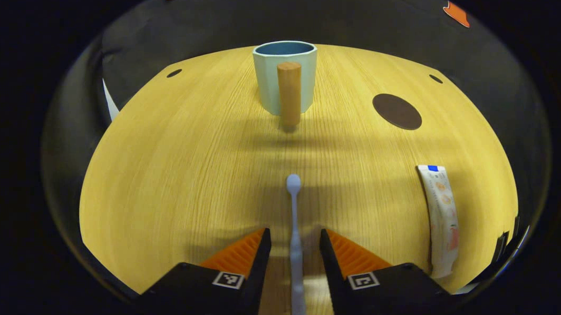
1. Could you estimate how far the table at pixel (180,178) is from the camera?
[a] 18.2 cm [b] 37.9 cm
[a]
2. Does the toothbrush at pixel (294,252) sit beyond the 5 cm mark from the camera?
[a] Yes [b] No
[a]
3. Which one is more in the foreground, point (283,234) or point (194,157)?
[a] point (194,157) [b] point (283,234)
[b]
